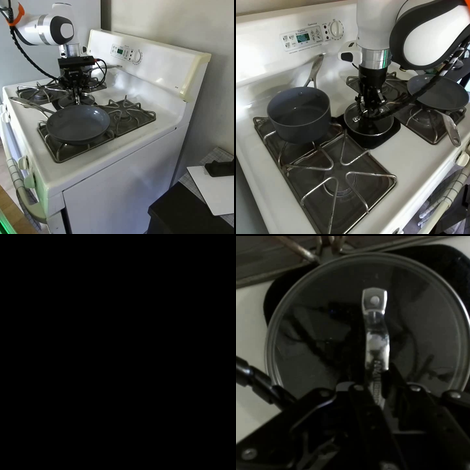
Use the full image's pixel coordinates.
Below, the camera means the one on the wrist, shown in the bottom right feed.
(1) Could you estimate how far point (x=426, y=377) is from the camera? (in m)
Solution: approx. 0.204 m
(2) quick check: point (x=283, y=360) or point (x=452, y=434) closer to cam?
Solution: point (x=452, y=434)
(3) What's the distance to point (x=368, y=276) from the camera position? (in m)
Solution: approx. 0.179 m
(4) What's the range from the camera to point (x=350, y=301)? (in m)
Solution: approx. 0.185 m
(5) Please estimate how far point (x=452, y=434) lies from point (x=426, y=377). (in m)
Solution: approx. 0.119 m
(6) Distance of point (x=356, y=344) from camera < 0.1 m?
Solution: nope
(7) Where along the depth axis is point (x=420, y=310), counting from the camera? (in m)
Solution: approx. 0.188 m
